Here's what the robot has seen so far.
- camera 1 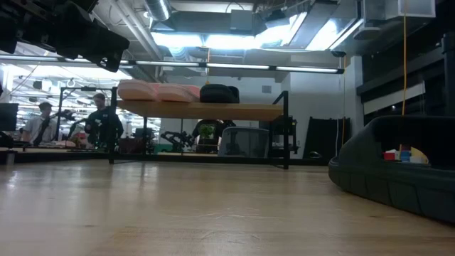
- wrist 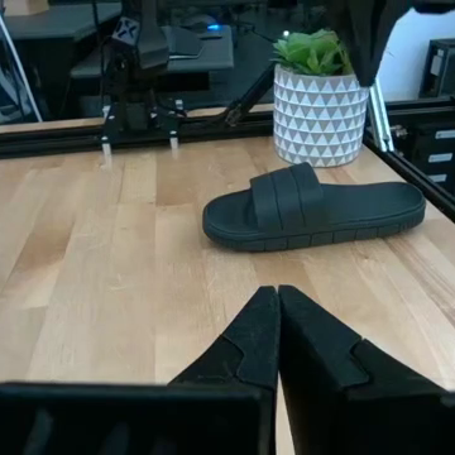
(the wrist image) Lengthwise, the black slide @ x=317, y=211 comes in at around 242 millimetres.
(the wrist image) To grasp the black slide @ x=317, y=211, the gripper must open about 87 millimetres.
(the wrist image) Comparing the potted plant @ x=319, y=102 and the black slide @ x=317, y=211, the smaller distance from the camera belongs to the black slide.
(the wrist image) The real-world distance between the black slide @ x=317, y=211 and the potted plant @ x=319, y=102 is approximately 222 millimetres.
